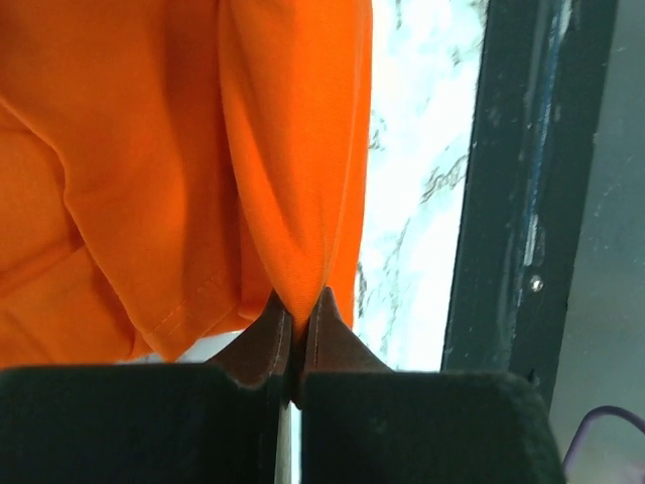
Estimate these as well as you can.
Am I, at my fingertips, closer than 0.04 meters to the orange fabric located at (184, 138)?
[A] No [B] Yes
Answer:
[A]
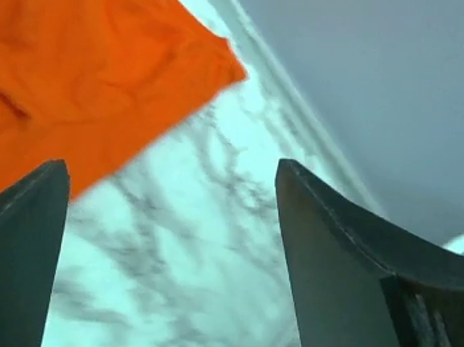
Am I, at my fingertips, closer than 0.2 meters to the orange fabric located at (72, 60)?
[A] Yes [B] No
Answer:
[B]
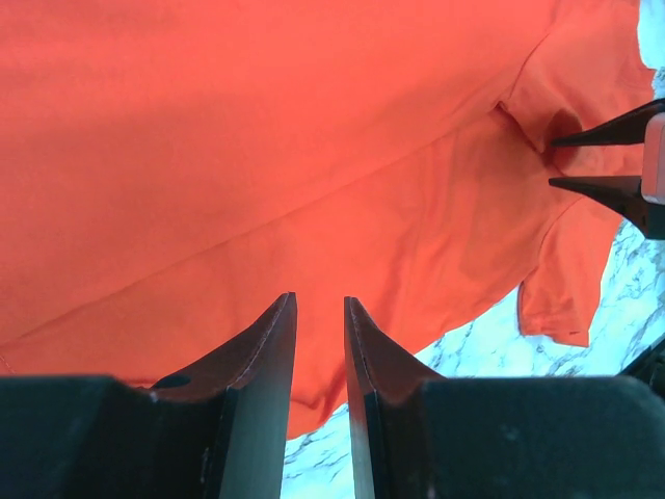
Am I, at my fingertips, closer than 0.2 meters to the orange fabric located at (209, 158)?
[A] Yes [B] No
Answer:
[A]
